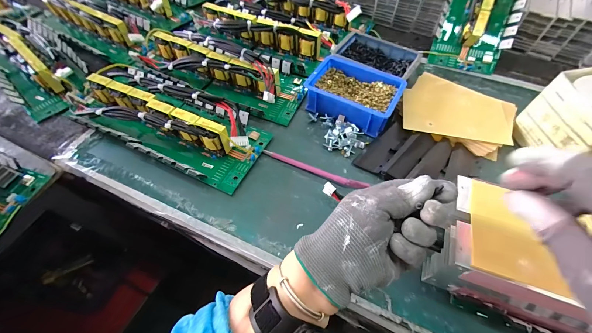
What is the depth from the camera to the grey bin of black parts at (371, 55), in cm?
49.5
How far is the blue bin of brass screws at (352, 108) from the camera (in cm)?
44.8
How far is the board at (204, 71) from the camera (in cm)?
48.8
